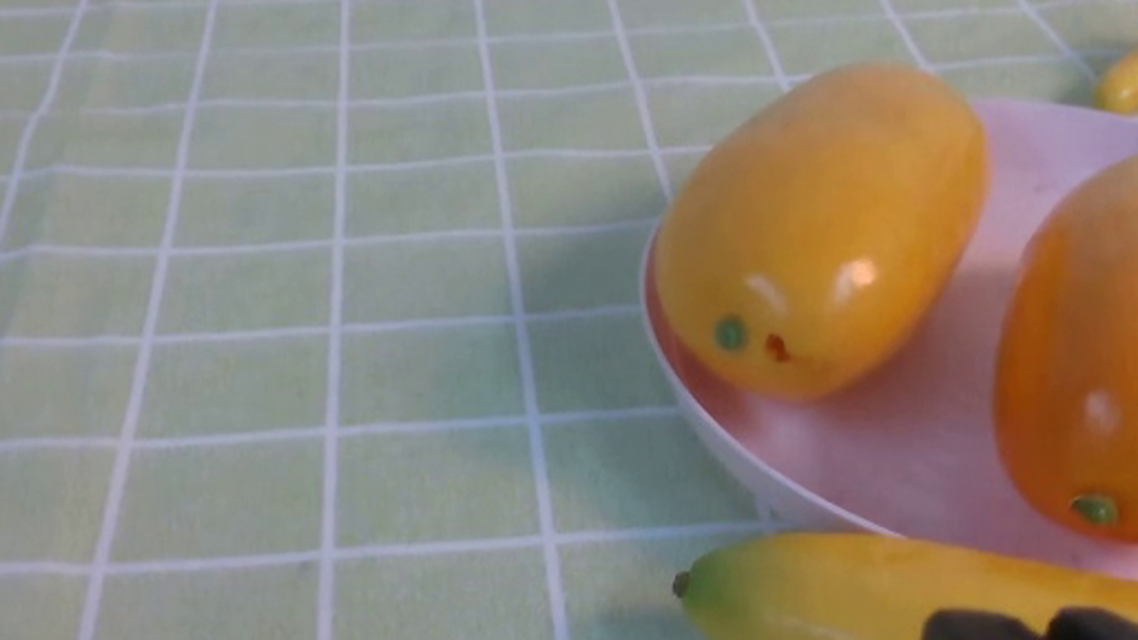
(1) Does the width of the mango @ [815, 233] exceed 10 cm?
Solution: Nope
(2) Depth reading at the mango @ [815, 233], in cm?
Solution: 26.8
